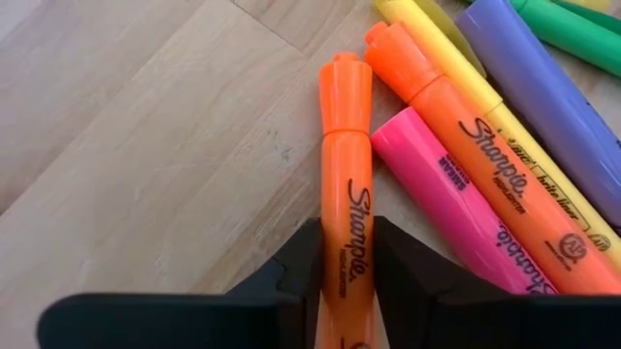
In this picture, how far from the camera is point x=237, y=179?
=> 4.1 in.
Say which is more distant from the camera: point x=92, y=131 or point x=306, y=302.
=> Point x=92, y=131.
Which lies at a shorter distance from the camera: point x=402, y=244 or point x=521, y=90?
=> Point x=402, y=244.
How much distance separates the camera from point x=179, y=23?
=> 4.4 in.
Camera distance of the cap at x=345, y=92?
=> 3.7 in.
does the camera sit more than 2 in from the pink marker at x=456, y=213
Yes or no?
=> Yes.
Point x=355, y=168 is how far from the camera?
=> 3.6 in.
